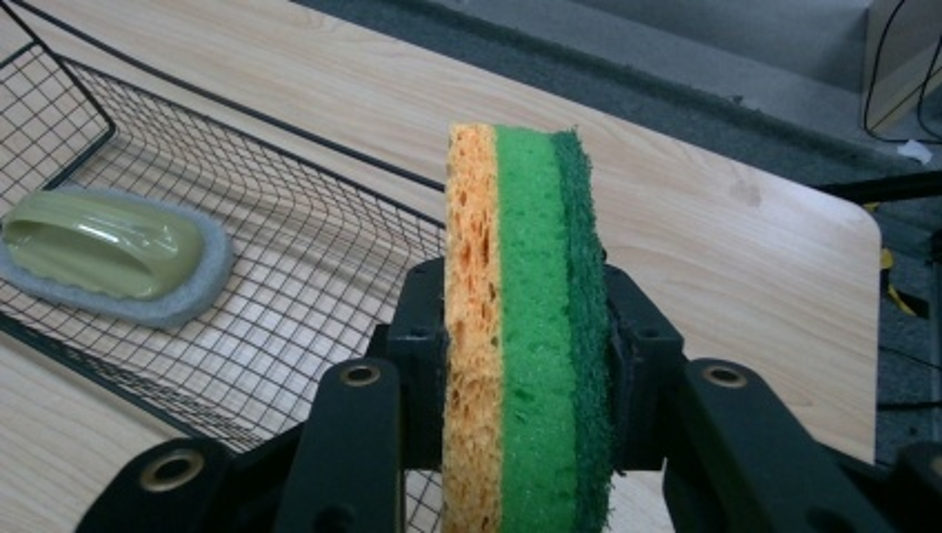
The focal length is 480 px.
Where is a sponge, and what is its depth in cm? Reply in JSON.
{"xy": [527, 429], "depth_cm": 7.1}
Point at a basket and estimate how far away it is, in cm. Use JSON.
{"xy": [221, 374], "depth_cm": 28.9}
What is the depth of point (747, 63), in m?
1.358
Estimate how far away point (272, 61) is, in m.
0.417
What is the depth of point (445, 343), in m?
0.077
